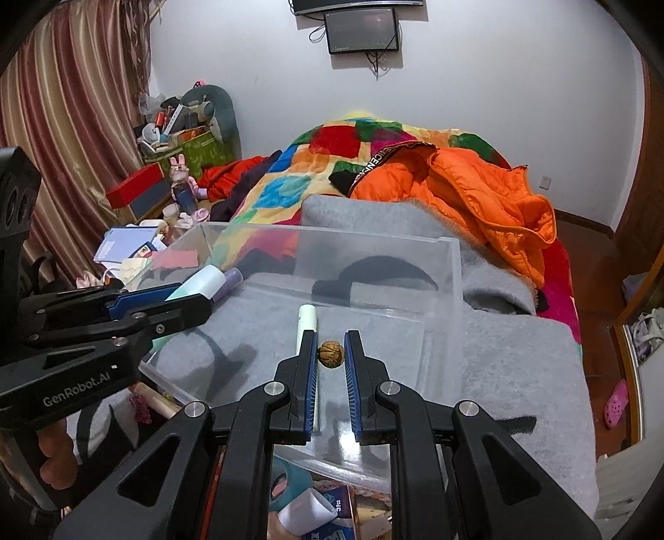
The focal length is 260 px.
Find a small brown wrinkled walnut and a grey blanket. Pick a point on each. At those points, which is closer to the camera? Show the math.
Small brown wrinkled walnut: pixel (330, 353), depth ≈ 11.5 cm
Grey blanket: pixel (518, 366), depth ≈ 15.1 cm
Compare the depths: 11.5 < 15.1
Closer: small brown wrinkled walnut
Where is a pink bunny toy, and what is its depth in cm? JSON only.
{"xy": [179, 165], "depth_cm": 94.8}
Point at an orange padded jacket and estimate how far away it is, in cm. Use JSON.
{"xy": [477, 195], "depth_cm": 31.0}
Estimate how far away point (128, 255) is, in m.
0.675
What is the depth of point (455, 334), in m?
0.111
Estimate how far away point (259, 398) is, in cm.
7.1
